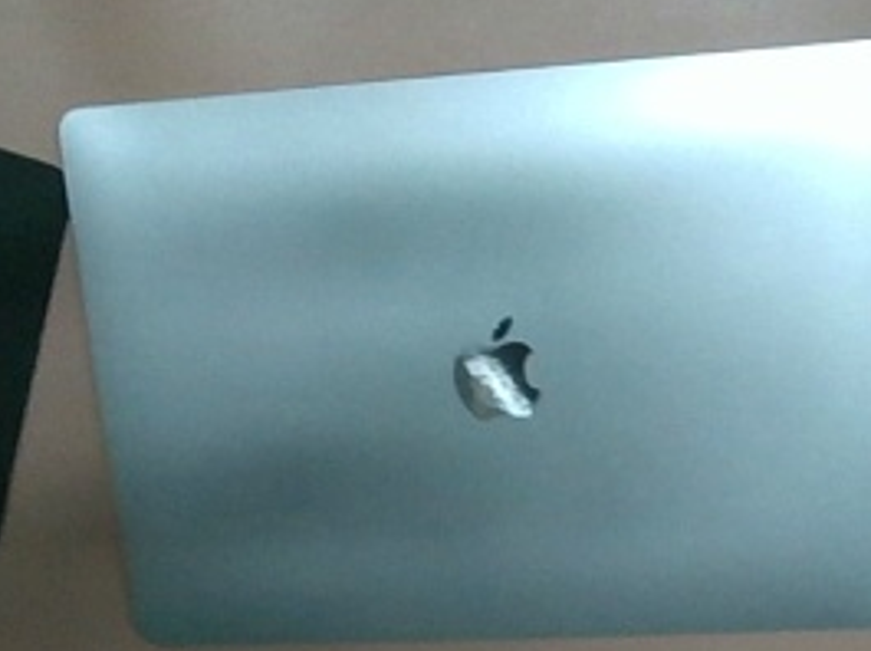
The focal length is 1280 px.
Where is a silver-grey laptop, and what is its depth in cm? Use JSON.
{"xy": [543, 350], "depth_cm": 46.1}
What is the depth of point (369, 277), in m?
0.462
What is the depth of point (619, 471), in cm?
46.7
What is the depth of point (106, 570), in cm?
50.8
